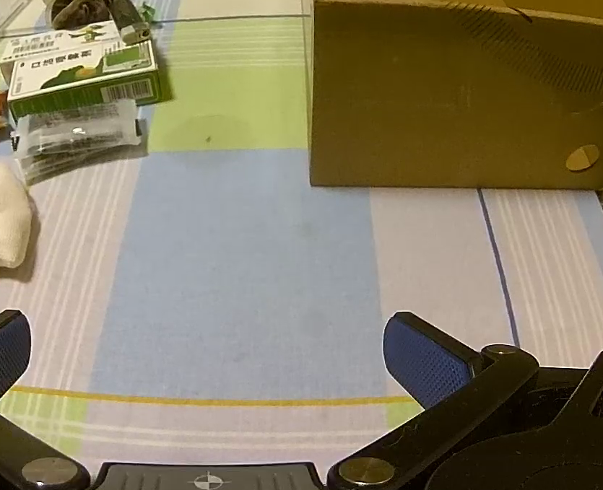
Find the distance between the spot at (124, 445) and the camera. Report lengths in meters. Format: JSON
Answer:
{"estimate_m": 0.239}
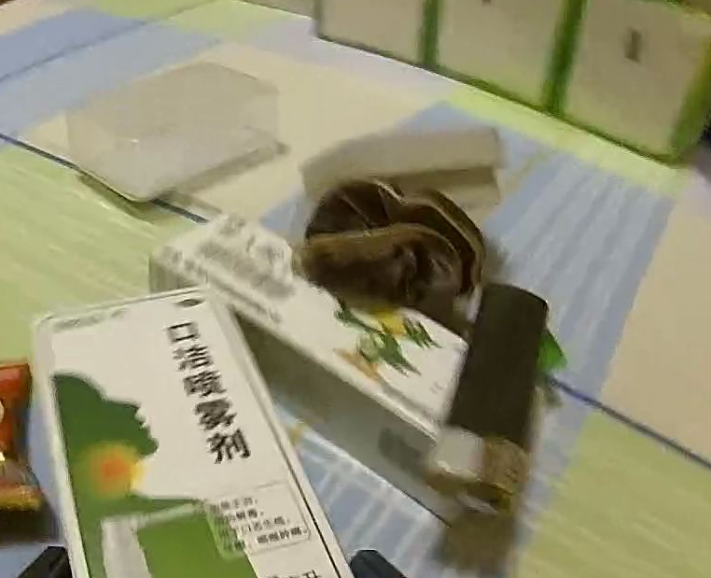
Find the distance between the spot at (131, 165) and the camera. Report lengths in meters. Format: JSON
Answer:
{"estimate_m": 0.281}
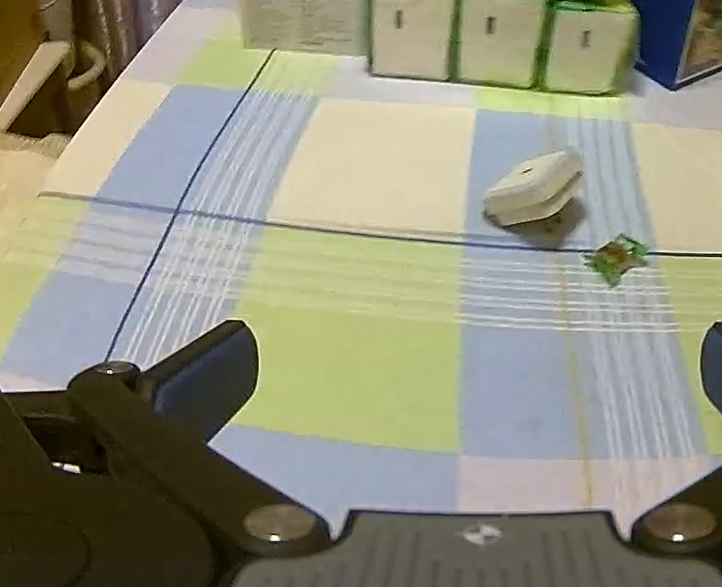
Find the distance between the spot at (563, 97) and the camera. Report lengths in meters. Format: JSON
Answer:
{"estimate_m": 0.614}
